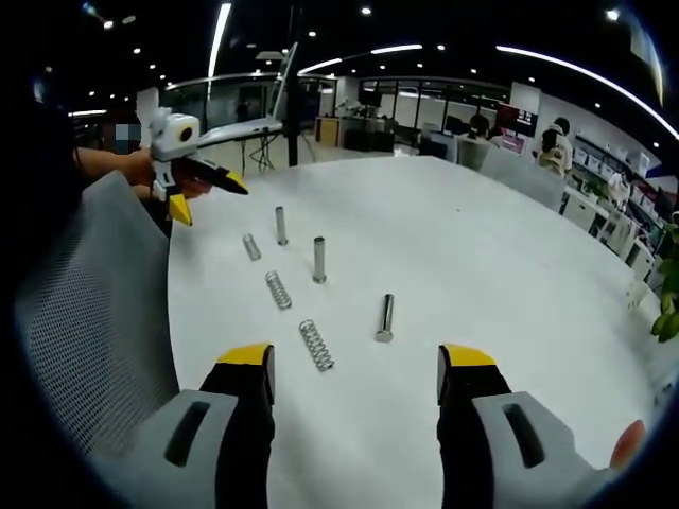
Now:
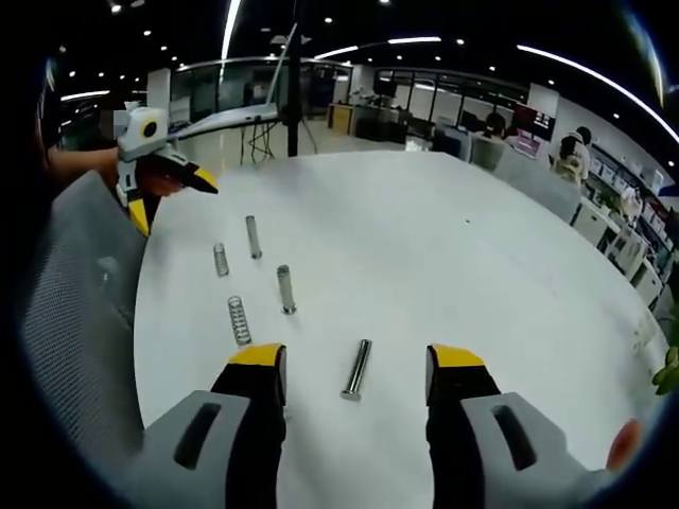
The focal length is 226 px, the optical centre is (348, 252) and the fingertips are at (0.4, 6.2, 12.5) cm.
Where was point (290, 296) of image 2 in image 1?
[323, 264]
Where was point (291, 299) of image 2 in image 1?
[322, 270]
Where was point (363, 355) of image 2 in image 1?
[388, 305]
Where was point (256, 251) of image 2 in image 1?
[282, 239]
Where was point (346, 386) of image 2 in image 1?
[380, 328]
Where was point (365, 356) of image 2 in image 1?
[391, 306]
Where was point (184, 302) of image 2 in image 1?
[221, 283]
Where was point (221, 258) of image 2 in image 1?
[251, 245]
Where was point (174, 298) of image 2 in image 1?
[211, 281]
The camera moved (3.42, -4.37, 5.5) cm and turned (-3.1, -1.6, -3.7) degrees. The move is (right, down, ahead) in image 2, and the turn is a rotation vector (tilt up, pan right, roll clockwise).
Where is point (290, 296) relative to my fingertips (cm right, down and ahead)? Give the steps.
Match in image 1: (323, 264)
Lens distortion: small
With the camera's turn undone = (323, 264) rotated by (3.1, 1.6, 3.7) degrees = (329, 250)
Shift in y = 250 − 296 = -46 px
Pixels from centre = 250 − 252 = -2 px
Depth = (focal length × move down − pixels from centre × move ahead) ÷ shift = (226 × (-4.37) − (-2) × 5.5) ÷ (-46) = (-987.62 − (-11)) ÷ (-46) = -976.62 ÷ (-46) = 21.2 cm
Right of the camera ≈ -5.7 cm
Down from the camera ≈ 4.3 cm
Offset = (right, down, depth) − fingertips = (-5.7, 4.3, 21.2) − (0.4, 6.2, 12.5) = (-6.1, -1.9, 8.7) cm
If I closed now, would that point be between the fingertips? no
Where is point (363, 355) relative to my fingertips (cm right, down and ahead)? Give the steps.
Match in image 1: (388, 305)
Lens distortion: too large to triangulate
Estimated depth ≈ 18.6 cm
Right of the camera ≈ 1.3 cm
Down from the camera ≈ 9.3 cm
Offset = (right, down, depth) − fingertips = (1.3, 9.3, 18.6) − (0.4, 6.2, 12.5) = (0.9, 3.1, 6.1) cm
If I closed now, would that point be between the fingertips? no
